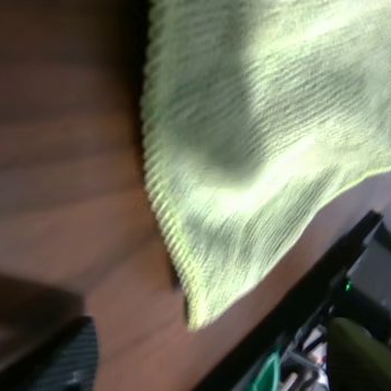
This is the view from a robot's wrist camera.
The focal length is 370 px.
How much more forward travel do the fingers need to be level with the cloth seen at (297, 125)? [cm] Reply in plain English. Counting only the direction the gripper points, the cloth seen at (297, 125) is ahead of the jaw tips by 4.6 cm.
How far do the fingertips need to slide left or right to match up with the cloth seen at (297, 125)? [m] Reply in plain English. Measured sideways from the fingers, the position of the cloth seen at (297, 125) is 0.029 m right.
